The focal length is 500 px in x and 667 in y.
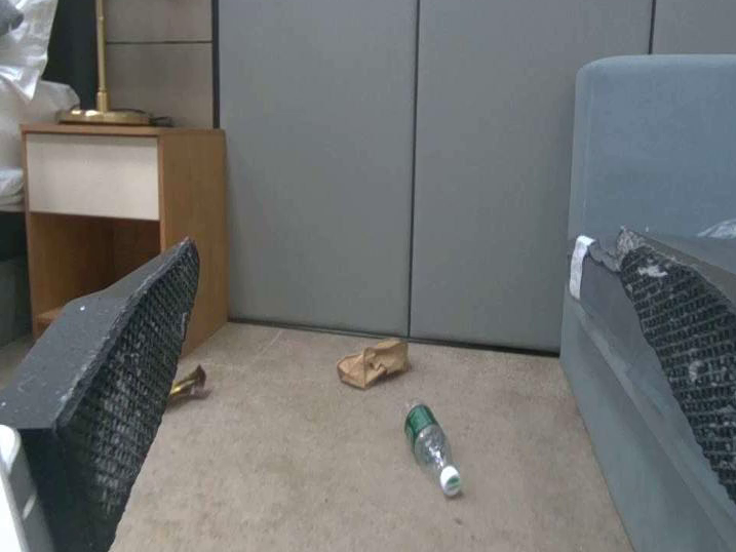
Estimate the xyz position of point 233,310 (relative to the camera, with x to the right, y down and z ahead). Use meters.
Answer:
(-0.385, 0.073, 1.426)

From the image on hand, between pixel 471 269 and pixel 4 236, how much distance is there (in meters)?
1.098

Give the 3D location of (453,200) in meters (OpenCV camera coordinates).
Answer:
(0.203, -0.136, 1.187)

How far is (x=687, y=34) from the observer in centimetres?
95.6

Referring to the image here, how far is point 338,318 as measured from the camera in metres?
1.352

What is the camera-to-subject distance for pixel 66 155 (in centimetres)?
106.2

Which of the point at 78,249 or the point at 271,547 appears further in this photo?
the point at 78,249

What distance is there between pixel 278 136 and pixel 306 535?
2.409 feet

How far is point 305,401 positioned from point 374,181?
0.426 m

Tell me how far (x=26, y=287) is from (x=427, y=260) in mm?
988

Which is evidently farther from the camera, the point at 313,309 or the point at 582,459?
the point at 313,309

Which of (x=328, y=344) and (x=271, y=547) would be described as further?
(x=328, y=344)

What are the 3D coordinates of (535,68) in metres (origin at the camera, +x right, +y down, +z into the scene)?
(0.357, -0.333, 1.048)

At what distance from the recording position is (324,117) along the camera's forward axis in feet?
3.934

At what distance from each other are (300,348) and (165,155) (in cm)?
49.8

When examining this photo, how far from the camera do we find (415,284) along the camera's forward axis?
1287 mm

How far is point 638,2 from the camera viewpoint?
96.2 cm

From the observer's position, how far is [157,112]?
4.309 feet

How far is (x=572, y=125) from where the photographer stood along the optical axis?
106.7 centimetres

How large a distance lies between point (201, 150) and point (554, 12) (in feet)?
2.716

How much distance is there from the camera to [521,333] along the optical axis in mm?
1277
